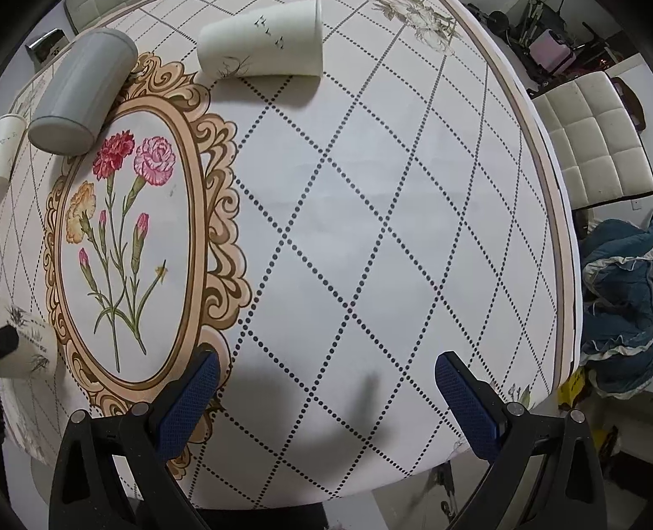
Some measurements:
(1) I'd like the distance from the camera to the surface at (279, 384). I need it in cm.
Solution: 15.3 cm
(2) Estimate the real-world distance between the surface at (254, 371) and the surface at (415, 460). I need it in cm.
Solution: 15.7 cm
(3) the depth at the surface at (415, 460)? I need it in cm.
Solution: 16.2 cm
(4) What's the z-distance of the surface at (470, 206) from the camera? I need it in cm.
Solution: 18.0 cm
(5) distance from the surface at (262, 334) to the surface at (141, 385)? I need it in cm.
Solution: 10.6 cm
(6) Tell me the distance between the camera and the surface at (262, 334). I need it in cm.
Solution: 15.3 cm
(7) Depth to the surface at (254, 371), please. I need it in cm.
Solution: 15.1 cm
